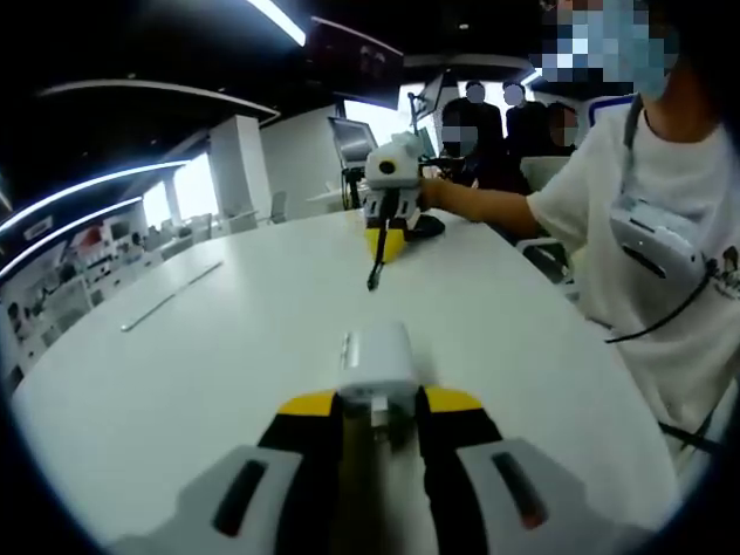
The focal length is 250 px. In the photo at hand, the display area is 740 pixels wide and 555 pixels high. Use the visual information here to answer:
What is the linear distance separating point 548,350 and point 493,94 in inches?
210.98

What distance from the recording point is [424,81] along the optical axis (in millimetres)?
3416

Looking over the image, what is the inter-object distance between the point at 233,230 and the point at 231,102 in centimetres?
230.4

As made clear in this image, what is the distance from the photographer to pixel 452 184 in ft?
1.418

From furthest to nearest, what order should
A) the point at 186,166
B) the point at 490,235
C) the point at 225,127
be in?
1. the point at 186,166
2. the point at 225,127
3. the point at 490,235

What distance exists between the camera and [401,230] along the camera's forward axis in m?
0.321

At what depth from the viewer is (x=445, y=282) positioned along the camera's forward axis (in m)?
0.243

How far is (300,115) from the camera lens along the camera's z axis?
165.96 inches

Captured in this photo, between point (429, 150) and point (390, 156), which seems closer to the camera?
point (390, 156)

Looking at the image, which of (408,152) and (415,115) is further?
(415,115)

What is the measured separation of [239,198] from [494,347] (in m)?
4.574

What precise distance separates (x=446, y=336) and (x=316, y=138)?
5203mm

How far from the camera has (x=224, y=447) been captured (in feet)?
0.324

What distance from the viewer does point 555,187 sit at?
1.027 ft

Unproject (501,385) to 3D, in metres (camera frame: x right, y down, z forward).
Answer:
(0.074, 0.062, 0.116)

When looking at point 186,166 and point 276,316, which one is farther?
point 186,166

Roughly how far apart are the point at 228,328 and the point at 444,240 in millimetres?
319

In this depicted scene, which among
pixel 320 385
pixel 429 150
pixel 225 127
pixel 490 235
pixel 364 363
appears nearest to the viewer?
pixel 364 363

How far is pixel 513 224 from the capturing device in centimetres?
40.6

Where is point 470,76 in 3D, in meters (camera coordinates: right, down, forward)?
(1.842, -3.740, 3.176)

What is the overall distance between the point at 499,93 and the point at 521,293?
17.503ft

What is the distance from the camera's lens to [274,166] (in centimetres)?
468.2

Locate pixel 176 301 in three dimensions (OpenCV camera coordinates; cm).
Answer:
(-33.7, 4.3, 33.1)
